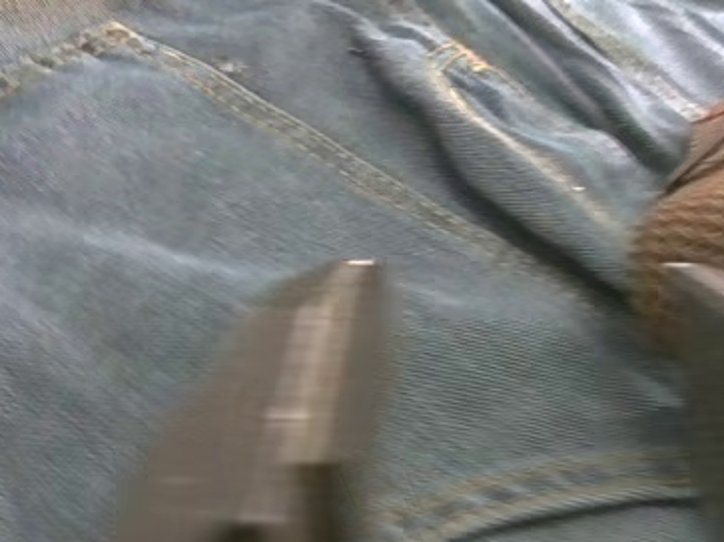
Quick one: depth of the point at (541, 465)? 17.6 centimeters.
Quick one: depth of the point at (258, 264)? 20.3 centimeters.
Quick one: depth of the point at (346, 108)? 25.1 centimeters.
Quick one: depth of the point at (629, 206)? 23.4 centimeters.
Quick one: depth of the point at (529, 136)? 24.7 centimeters.
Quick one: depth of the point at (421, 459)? 17.3 centimeters.
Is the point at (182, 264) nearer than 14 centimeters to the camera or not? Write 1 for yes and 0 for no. 0
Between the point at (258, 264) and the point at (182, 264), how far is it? 1.8 centimeters.
